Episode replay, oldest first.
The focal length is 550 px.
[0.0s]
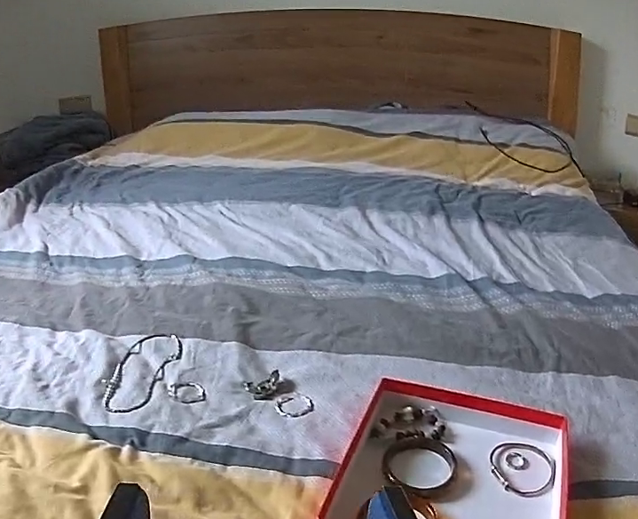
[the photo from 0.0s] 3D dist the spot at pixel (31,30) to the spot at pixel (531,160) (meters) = 2.10
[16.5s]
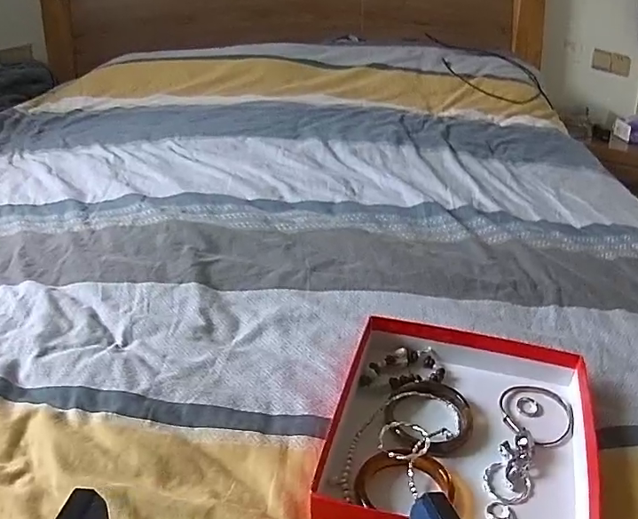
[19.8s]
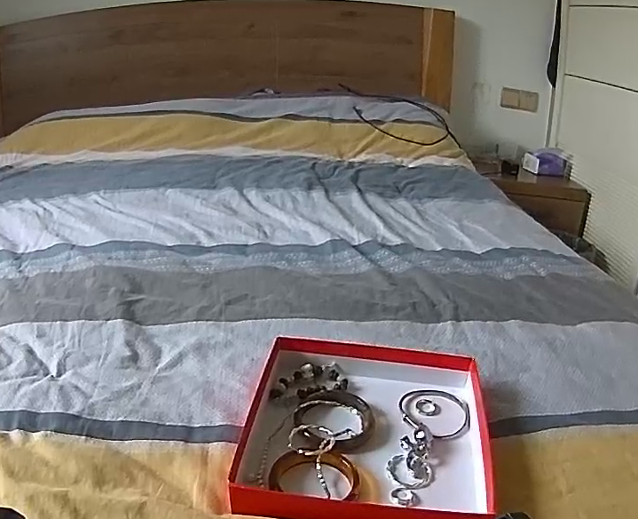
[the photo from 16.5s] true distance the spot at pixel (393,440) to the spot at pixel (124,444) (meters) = 0.21
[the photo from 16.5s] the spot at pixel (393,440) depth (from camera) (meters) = 0.42
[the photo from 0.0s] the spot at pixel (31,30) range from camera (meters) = 2.07
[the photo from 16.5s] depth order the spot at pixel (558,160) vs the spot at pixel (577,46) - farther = spot at pixel (577,46)
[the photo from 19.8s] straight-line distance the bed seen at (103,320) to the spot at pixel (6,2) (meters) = 1.87
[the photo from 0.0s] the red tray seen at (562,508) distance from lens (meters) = 0.41
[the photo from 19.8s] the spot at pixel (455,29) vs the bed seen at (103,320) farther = spot at pixel (455,29)
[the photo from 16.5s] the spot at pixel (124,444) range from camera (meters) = 0.39
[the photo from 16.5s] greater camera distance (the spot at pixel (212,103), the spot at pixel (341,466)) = spot at pixel (212,103)
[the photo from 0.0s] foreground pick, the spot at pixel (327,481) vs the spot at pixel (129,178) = spot at pixel (327,481)
